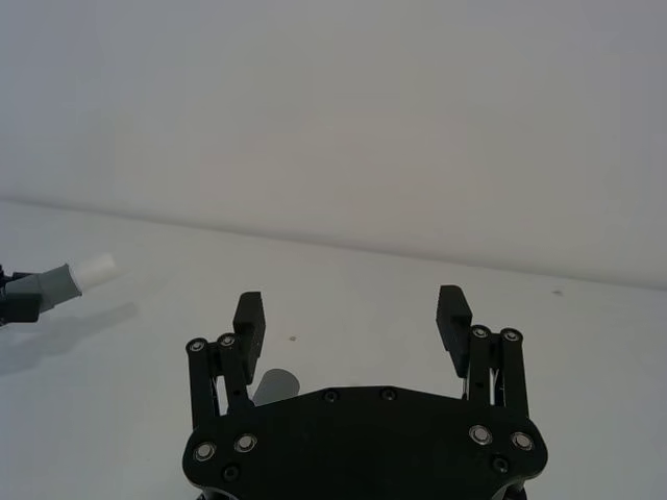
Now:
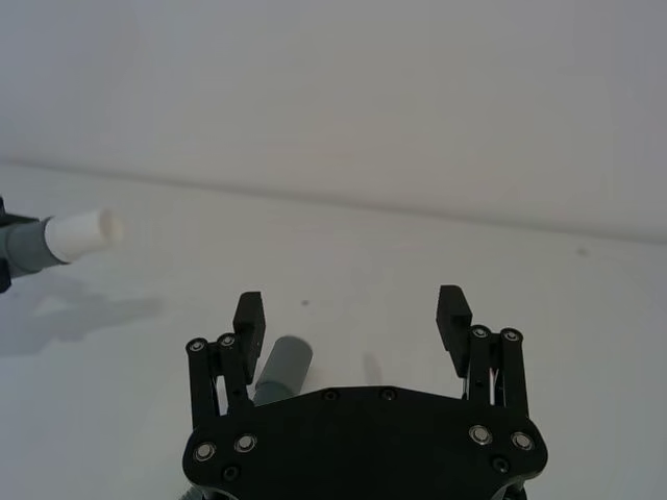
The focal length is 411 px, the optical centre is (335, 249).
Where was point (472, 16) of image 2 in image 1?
[447, 80]
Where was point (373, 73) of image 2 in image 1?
[359, 127]
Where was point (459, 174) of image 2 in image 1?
[438, 220]
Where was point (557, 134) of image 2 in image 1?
[526, 185]
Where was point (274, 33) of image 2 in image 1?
[269, 89]
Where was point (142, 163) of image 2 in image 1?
[136, 203]
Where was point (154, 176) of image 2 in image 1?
[148, 216]
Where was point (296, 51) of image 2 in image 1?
[288, 105]
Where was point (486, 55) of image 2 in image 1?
[460, 114]
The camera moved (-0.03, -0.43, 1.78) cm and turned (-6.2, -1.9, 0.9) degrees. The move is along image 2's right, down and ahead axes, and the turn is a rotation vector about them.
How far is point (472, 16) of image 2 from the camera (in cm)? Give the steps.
Same point in image 1: (447, 80)
Lens distortion: small
Without the rotation = (447, 80) rotated by (6.2, 1.9, -0.9) degrees = (465, 21)
Disparity in x = 465 - 472 = -7 px, too small to triangulate
Depth by eye ≈ 31.2 cm
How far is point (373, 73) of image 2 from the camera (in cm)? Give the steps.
Same point in image 1: (359, 127)
Lens distortion: small
Without the rotation = (359, 127) rotated by (6.2, 1.9, -0.9) degrees = (372, 76)
Disparity in y = 76 - 73 = 3 px, too small to triangulate
Depth by eye ≈ 36.3 cm
